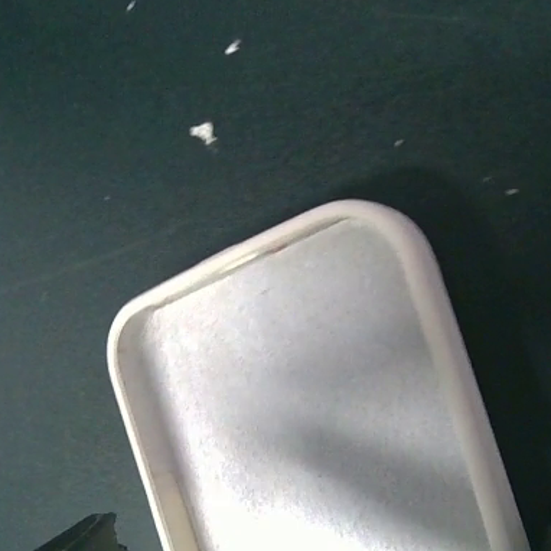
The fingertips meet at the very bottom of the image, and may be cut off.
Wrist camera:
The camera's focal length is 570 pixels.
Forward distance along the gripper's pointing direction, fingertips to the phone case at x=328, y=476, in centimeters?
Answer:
2.0 cm
